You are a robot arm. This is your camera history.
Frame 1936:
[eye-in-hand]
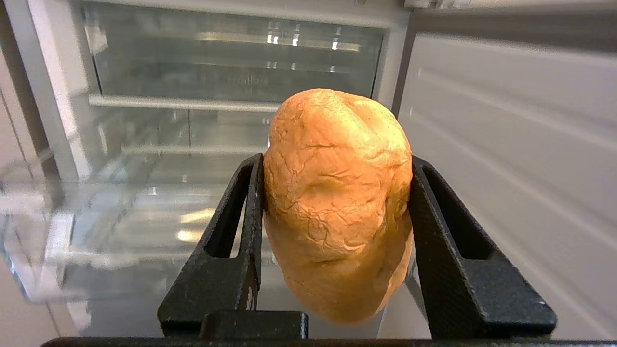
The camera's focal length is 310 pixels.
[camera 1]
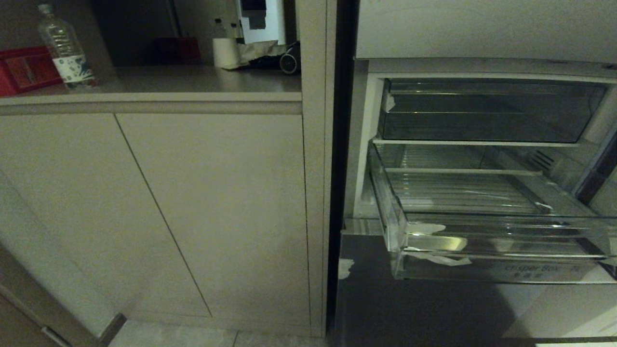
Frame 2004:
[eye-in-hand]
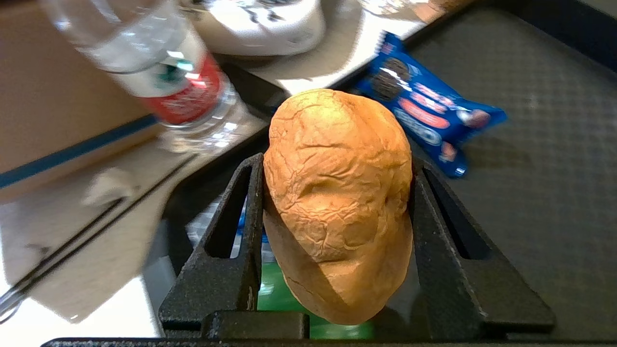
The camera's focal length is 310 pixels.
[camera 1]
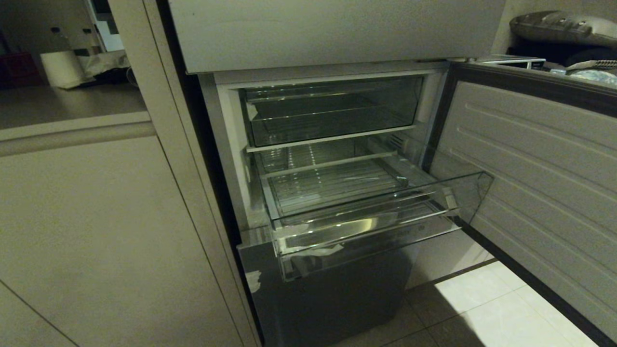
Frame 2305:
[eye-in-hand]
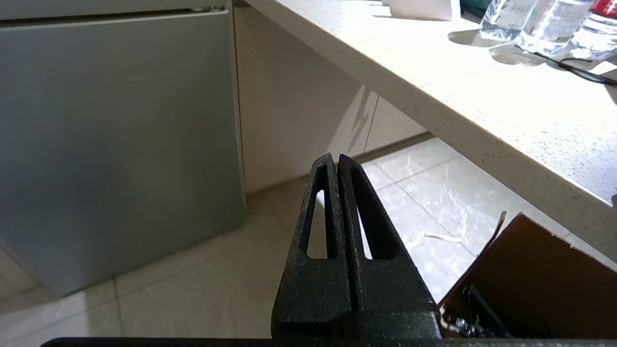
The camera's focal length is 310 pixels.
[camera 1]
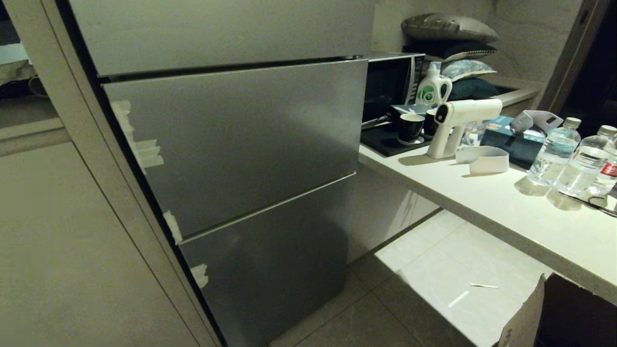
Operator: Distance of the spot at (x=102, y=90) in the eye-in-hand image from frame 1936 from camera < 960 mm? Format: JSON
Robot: {"value": true}
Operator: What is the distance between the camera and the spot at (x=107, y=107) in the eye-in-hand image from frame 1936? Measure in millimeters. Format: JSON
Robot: {"value_mm": 482}
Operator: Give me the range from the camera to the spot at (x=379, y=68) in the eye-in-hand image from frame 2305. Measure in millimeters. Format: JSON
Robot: {"value_mm": 415}
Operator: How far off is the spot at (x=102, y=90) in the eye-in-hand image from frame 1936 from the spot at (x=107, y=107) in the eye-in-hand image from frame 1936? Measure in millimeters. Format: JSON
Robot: {"value_mm": 28}
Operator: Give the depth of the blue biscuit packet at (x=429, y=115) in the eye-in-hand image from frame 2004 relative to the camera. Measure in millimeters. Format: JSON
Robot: {"value_mm": 246}
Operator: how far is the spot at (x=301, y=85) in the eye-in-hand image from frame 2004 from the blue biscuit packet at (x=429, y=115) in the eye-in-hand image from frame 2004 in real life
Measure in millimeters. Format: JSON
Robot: {"value_mm": 141}
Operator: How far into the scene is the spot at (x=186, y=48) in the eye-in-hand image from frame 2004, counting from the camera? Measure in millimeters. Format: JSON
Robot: {"value_mm": 222}
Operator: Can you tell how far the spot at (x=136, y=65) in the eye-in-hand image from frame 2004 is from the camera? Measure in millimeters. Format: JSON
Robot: {"value_mm": 205}
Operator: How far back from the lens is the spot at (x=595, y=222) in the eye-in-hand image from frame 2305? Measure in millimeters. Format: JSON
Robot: {"value_mm": 247}
